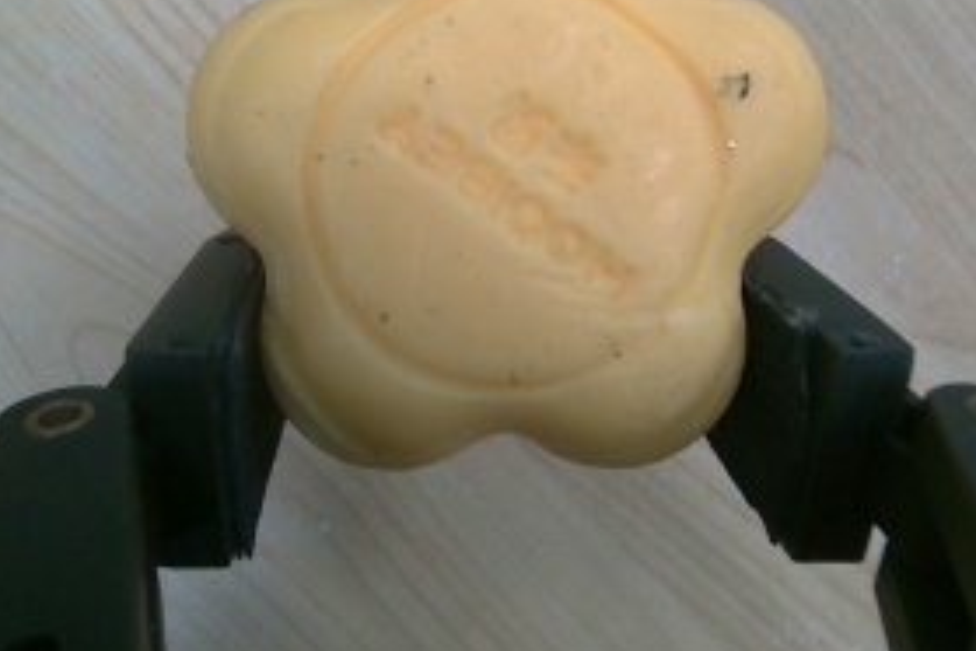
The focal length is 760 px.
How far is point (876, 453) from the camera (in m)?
0.071
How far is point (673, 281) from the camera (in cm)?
7.2
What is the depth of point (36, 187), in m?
0.138
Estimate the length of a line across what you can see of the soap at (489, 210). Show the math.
Real size ≈ 6.2 cm
Edges: (271, 374), (761, 7)
Size in pixels = √((761 − 271)² + (374 − 7)²) = 612 px
